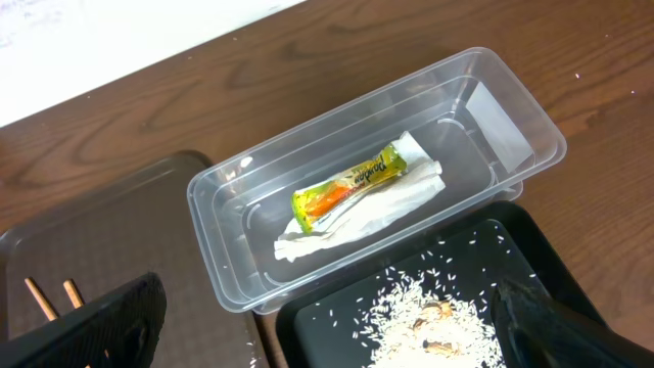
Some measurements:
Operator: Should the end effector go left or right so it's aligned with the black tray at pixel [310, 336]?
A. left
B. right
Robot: A
